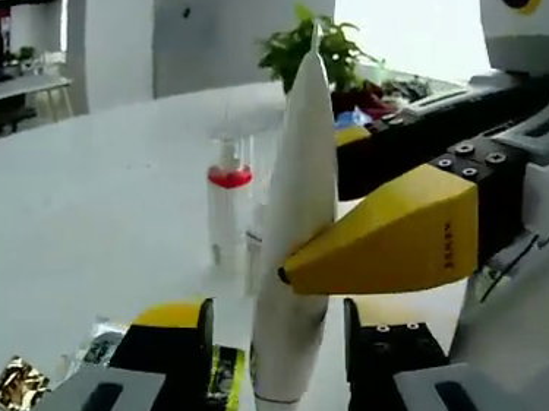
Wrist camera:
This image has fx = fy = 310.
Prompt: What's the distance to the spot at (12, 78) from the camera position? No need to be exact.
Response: 85 inches.

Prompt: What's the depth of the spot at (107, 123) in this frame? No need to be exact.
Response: 33 inches.

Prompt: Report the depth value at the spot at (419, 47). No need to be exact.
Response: 71 inches.

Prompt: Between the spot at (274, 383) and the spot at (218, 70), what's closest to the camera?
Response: The spot at (274, 383).

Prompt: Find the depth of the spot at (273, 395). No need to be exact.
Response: 4 inches.

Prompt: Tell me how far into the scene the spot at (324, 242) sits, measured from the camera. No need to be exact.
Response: 3 inches.

